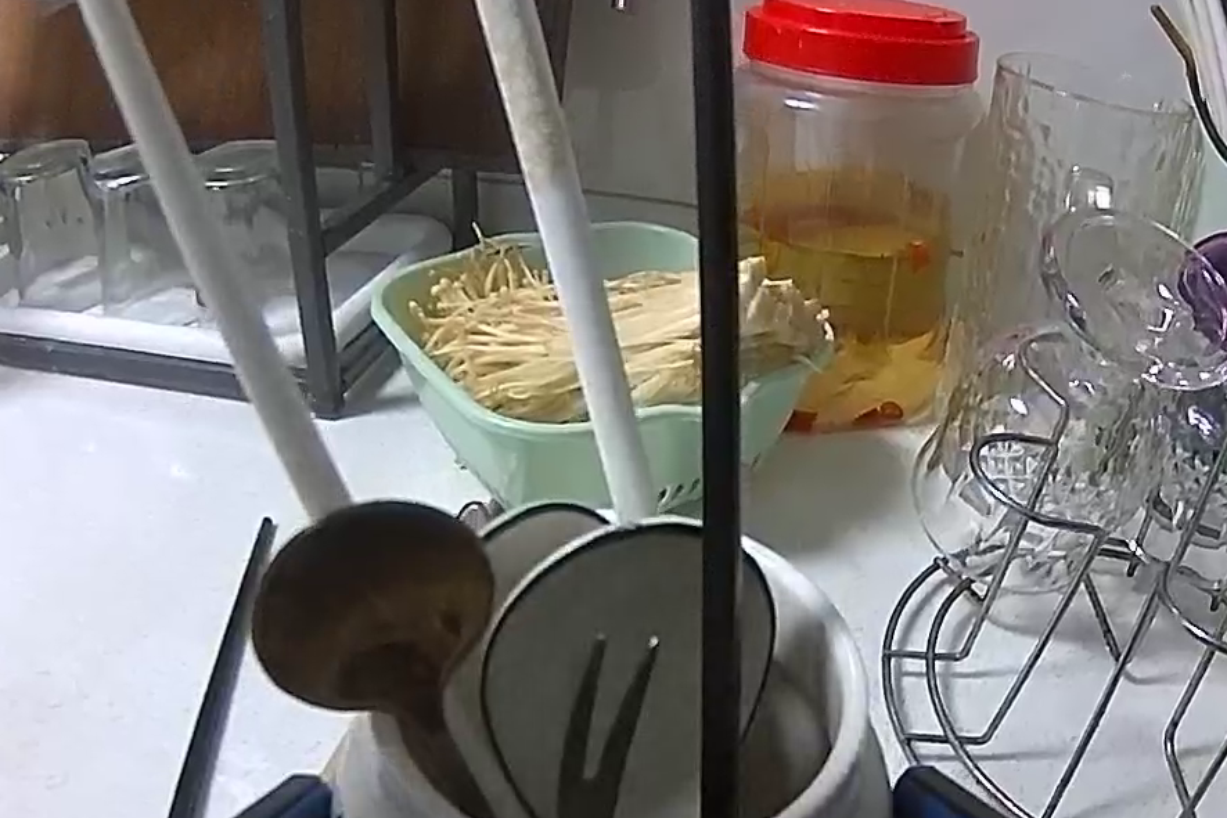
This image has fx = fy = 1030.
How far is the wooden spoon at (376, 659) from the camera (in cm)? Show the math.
Real size ≈ 2.2 cm
Opposite edges: (256, 658), (461, 661)
Size in pixels = sqrt((461 - 256)^2 + (661 - 658)^2) = 205 px
Distance from the camera = focal length * real size / size in pixels = 1030 * 2.2 / 205 = 11.1 cm
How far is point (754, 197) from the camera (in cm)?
38.1
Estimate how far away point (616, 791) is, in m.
0.12
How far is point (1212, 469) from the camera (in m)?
0.25
